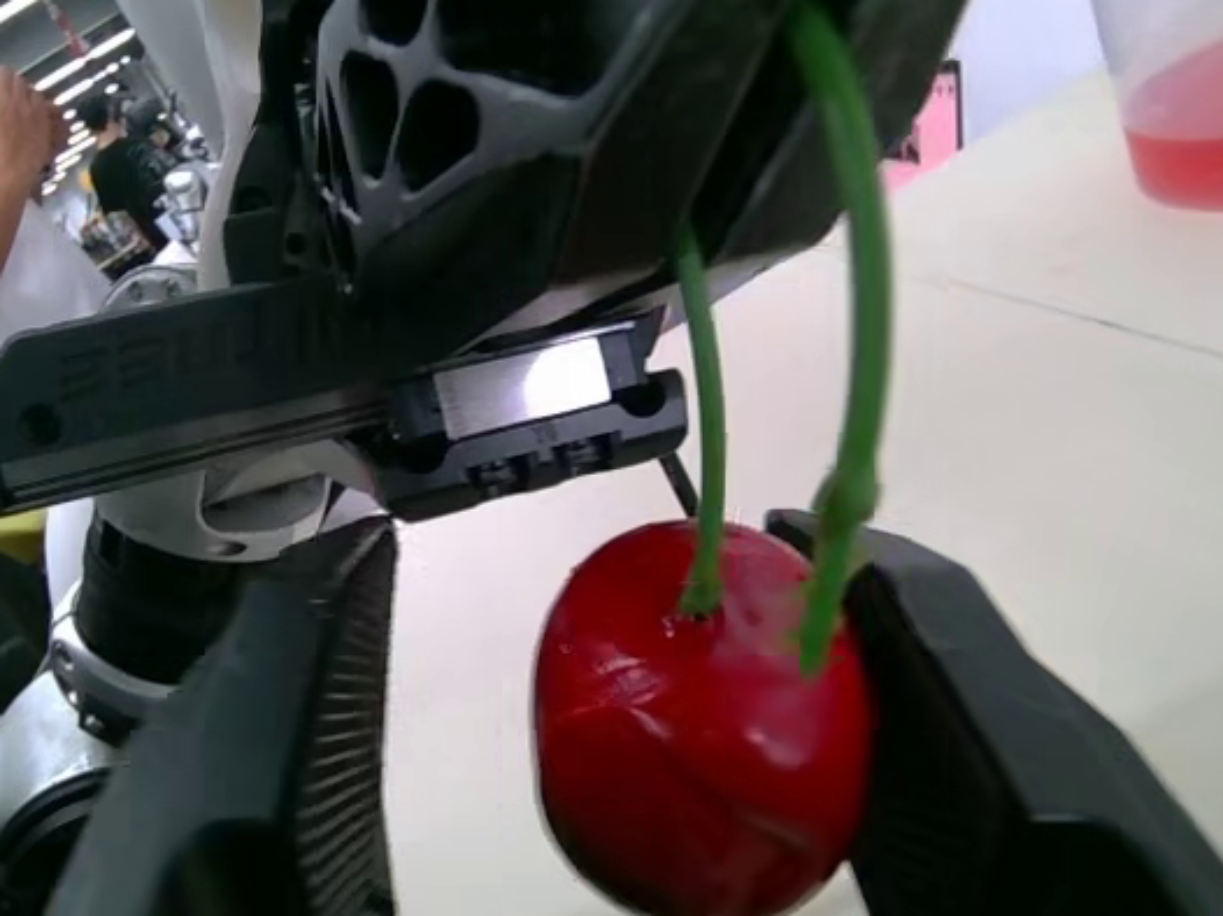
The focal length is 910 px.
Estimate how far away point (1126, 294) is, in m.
0.427
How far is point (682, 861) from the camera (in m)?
0.066
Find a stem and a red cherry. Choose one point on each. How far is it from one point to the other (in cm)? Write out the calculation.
Stem: pixel (705, 584), depth ≈ 7.0 cm
Red cherry: pixel (701, 766), depth ≈ 6.4 cm
Offset across the image ≈ 1.2 cm
Depth offset = 7.0 − 6.4 = 0.6 cm
Distance = √(offset across the image² + depth offset²) = √(1.2² + 0.6²) = 1.3 cm
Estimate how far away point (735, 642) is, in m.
0.068
